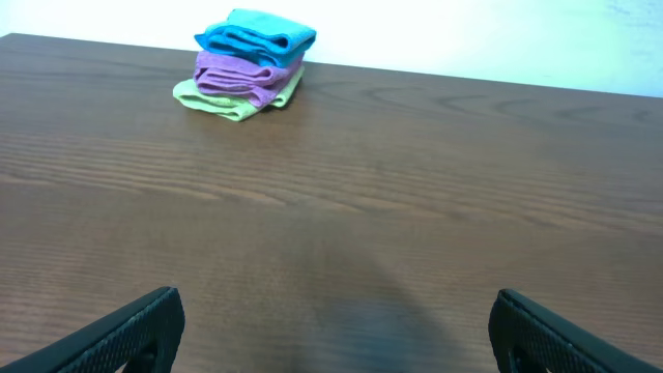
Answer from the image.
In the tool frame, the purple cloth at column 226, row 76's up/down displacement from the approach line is 1.4 cm up.
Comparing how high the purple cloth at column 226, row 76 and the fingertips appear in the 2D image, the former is higher.
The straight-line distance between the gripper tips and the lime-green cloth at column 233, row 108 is 37.3 cm.
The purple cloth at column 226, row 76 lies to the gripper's left.
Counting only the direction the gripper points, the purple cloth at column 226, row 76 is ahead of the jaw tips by 35.7 cm.
